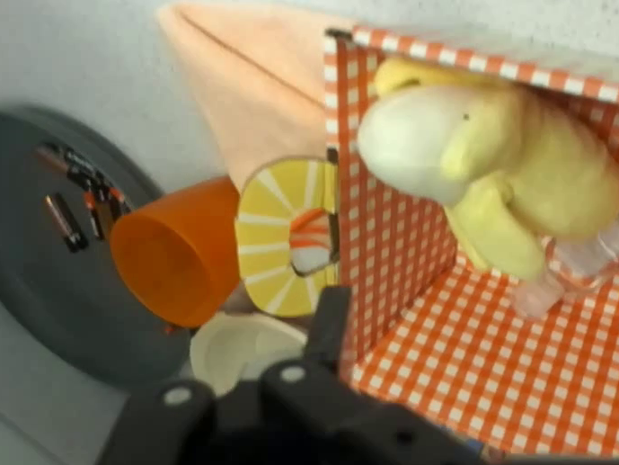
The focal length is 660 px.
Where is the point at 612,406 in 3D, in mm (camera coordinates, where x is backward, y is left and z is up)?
(-290, -139, -80)

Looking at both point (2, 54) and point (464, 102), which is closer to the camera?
point (464, 102)

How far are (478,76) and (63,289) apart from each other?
0.443 metres

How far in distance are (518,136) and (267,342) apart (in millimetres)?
318

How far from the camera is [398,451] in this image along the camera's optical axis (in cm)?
8.9

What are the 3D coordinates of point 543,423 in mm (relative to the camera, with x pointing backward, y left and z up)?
(-289, -106, -87)

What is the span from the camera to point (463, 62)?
7.87 inches

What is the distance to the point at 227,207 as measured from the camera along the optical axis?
0.398 metres

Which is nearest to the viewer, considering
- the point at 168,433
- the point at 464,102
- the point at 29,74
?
the point at 168,433

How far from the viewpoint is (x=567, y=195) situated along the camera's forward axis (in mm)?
244

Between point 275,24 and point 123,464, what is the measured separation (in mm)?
271

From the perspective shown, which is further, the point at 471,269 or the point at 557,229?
the point at 471,269

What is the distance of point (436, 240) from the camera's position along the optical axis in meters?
0.329

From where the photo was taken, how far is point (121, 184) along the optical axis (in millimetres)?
454

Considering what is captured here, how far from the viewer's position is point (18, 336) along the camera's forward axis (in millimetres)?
602

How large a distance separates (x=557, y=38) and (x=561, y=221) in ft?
0.284

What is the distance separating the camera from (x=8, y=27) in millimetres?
456

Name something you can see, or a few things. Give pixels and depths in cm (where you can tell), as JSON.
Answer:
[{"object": "pan", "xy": [48, 258], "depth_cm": 56.5}, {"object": "orange cup", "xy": [177, 251]}, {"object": "plushie", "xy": [564, 169], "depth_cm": 23.8}]
